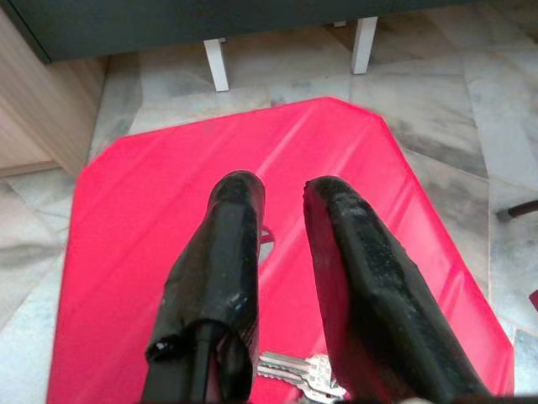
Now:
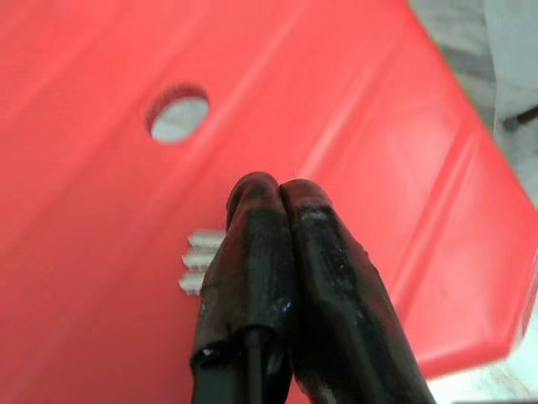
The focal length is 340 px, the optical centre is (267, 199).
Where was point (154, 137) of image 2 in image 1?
hidden
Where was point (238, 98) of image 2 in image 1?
[293, 240]
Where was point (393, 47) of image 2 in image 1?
[388, 208]
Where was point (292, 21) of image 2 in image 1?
hidden
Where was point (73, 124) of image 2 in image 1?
hidden
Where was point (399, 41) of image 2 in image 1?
[392, 205]
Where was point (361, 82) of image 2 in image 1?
hidden
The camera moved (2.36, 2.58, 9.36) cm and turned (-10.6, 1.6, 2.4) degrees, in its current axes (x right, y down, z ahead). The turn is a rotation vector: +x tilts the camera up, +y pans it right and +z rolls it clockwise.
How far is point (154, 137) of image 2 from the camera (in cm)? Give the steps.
Match in image 1: hidden, so can't triangulate
Depth ≈ 14.1 cm
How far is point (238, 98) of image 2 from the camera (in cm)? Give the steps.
Match in image 1: (293, 240)
Lens distortion: small
Without the rotation = (293, 240) rotated by (10.6, -1.6, -2.4) degrees = (284, 176)
Parallax in y = 176 - 98 = 78 px
Pixels from centre = 176 - 199 = -23 px
Depth = (focal length · move down - pixels from centre · move ahead) / parallax = (340 · 2.58 - (-23) · 9.36) / 78 = (877.2 - (-215.28)) / 78 = 1092.48 / 78 = 14.0 cm
